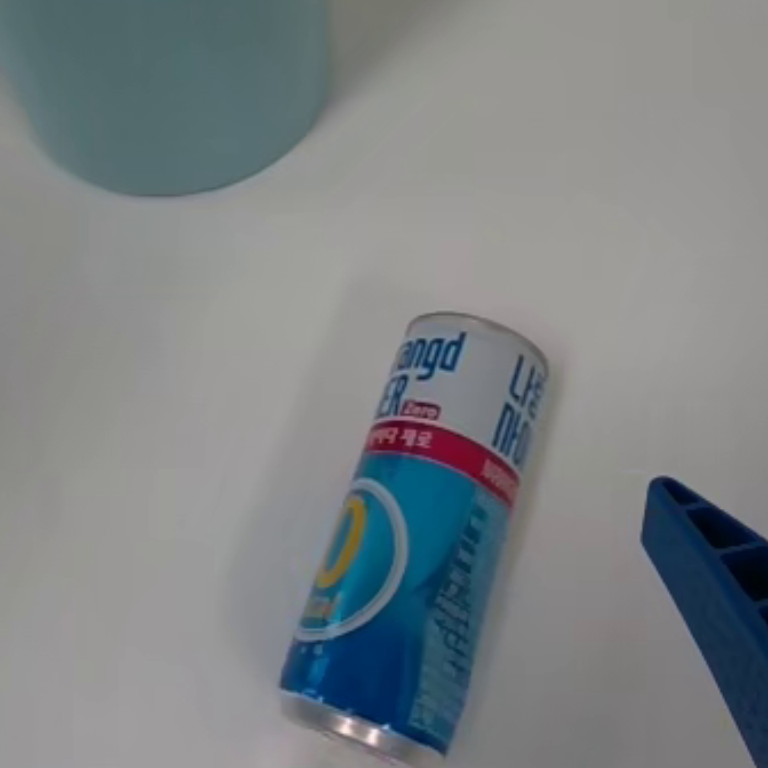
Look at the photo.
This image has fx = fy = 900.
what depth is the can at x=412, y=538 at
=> Looks like 10.5 in.
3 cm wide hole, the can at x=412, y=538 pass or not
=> no
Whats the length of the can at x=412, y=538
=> Around 5.3 in, longest side.
